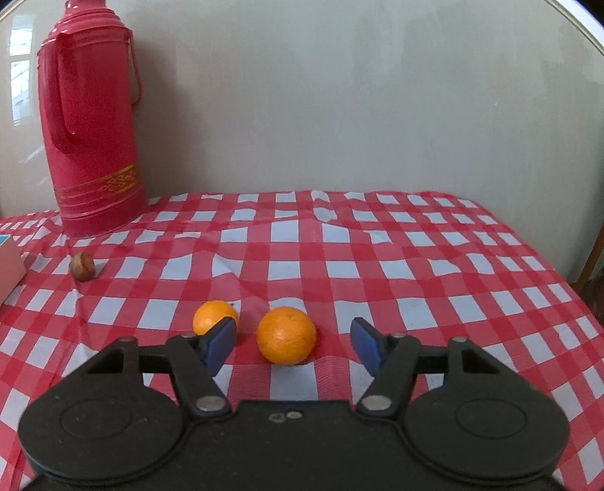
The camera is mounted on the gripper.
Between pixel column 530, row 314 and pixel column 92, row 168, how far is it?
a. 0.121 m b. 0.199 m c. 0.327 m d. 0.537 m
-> d
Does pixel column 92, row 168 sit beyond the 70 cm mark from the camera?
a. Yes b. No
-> b
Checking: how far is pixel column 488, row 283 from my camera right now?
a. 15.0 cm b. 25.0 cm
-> b
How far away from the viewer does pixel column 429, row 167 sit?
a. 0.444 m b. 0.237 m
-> a
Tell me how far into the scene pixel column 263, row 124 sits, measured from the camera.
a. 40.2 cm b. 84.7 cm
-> a
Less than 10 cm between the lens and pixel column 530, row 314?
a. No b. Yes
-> a
